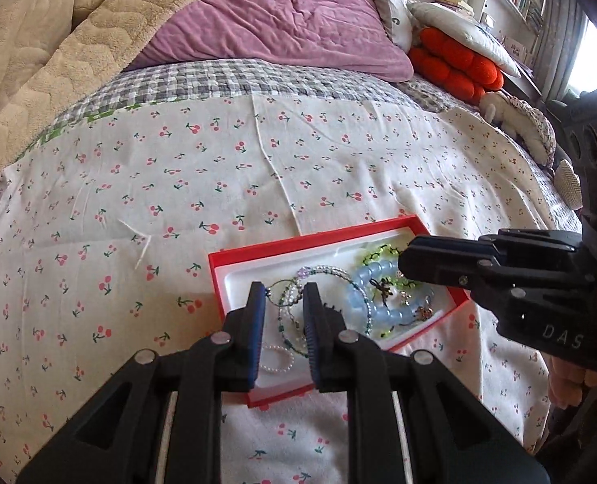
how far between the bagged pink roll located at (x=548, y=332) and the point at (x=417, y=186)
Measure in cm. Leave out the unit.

No bagged pink roll visible.

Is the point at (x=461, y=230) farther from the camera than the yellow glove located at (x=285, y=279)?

Not in this picture.

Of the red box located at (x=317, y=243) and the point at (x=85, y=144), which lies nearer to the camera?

red box located at (x=317, y=243)

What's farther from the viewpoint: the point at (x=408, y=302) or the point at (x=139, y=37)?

point at (x=139, y=37)

